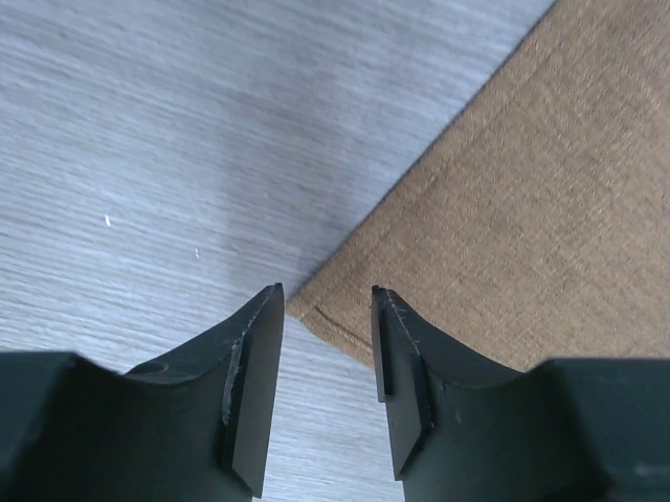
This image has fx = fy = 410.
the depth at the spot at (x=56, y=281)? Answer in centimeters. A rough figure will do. 16 cm.
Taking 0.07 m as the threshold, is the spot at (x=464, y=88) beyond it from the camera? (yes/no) Yes.
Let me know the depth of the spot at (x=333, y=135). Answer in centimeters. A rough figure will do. 15 cm.
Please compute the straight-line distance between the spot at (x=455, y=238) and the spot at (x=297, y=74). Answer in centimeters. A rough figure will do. 9 cm.
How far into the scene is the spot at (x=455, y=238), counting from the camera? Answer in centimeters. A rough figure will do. 17 cm.
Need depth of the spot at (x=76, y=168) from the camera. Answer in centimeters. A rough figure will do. 15 cm.
